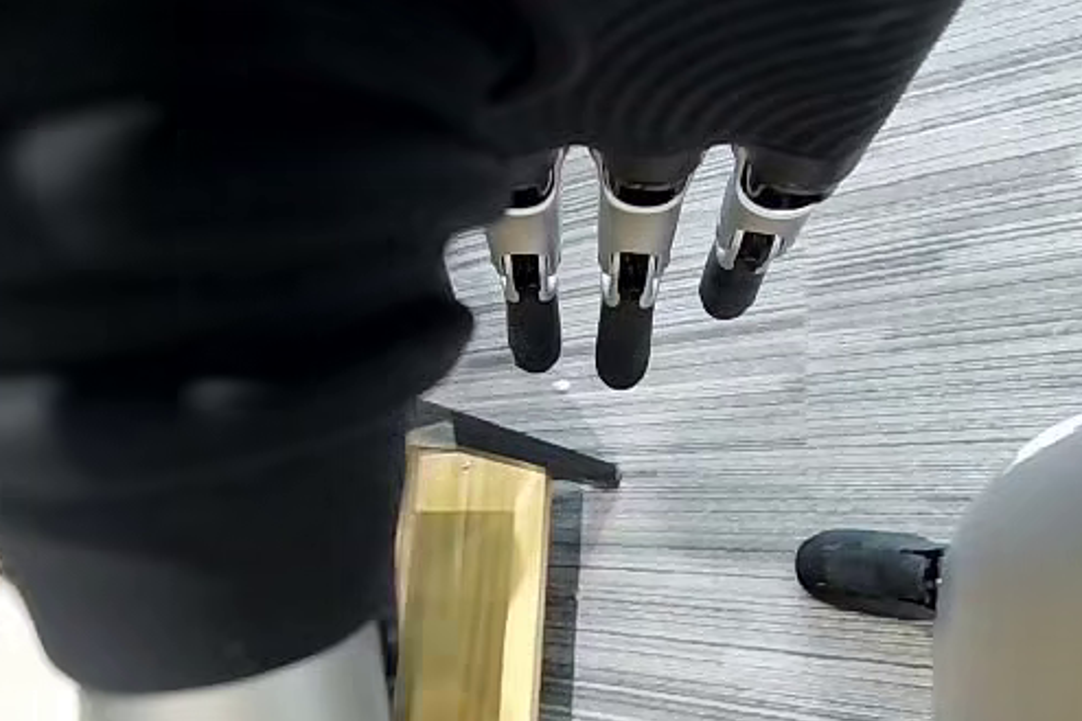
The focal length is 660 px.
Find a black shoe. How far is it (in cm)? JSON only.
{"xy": [883, 573], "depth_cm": 49.6}
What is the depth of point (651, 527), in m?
0.628
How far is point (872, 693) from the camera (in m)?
0.511
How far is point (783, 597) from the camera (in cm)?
55.6
